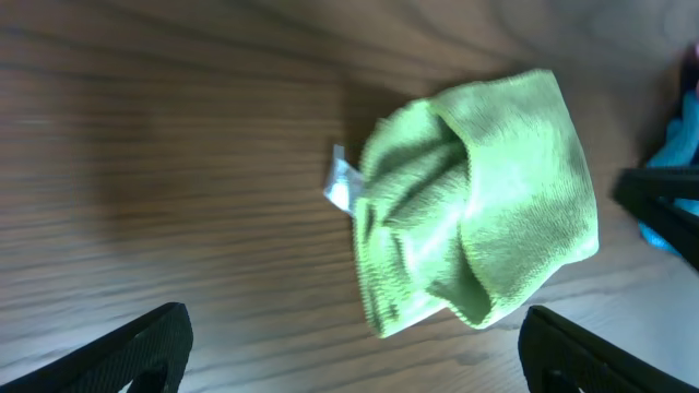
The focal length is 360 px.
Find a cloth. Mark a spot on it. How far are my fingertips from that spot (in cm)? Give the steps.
Where the fingertips would meet: pixel (348, 322), depth ≈ 9.5 cm
Cloth: pixel (476, 207), depth ≈ 19.6 cm
Ahead = object depth - fingertip depth = 19.6 - 9.5 = 10.1 cm
Right of the fingertips ≈ 7.0 cm
Down from the fingertips ≈ -2.8 cm
Total distance = √(ahead² + right² + down²) = √(10.1² + 7.0² + (-2.8)²) = 12.6 cm
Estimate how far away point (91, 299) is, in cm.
14.4
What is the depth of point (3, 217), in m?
0.13
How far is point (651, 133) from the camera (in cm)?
35.4
